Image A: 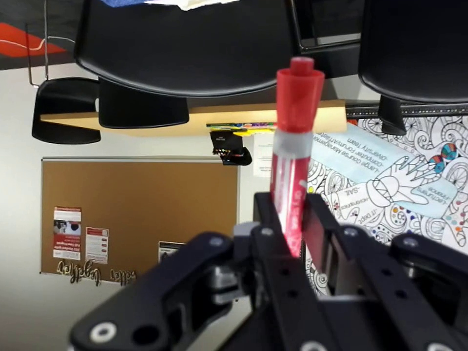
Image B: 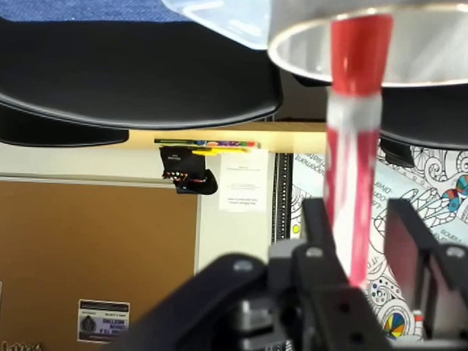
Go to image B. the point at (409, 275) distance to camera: 14 centimetres
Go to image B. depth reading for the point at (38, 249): 256 centimetres
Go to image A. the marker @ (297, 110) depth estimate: 15 centimetres
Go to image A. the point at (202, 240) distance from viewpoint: 12 centimetres
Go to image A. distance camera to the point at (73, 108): 229 centimetres
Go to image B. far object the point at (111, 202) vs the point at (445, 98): the point at (111, 202)
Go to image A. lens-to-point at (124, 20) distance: 73 centimetres
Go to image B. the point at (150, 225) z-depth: 245 centimetres
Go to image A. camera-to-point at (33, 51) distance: 271 centimetres
